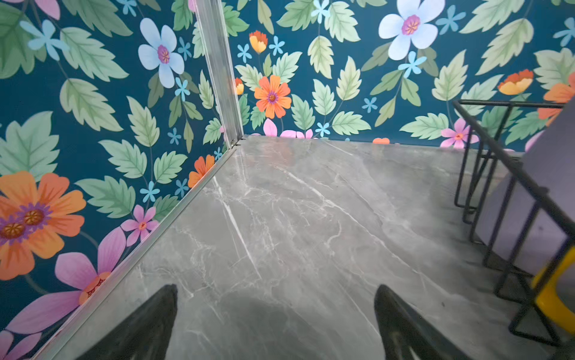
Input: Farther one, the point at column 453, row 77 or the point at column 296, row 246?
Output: The point at column 453, row 77
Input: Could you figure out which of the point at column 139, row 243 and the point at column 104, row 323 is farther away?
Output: The point at column 139, row 243
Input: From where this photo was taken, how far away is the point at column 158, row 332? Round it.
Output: About 0.08 metres
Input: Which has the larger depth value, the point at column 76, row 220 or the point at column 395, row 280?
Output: The point at column 76, row 220
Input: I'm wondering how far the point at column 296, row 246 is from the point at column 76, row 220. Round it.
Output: About 0.27 metres
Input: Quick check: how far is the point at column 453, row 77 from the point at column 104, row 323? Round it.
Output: About 0.57 metres
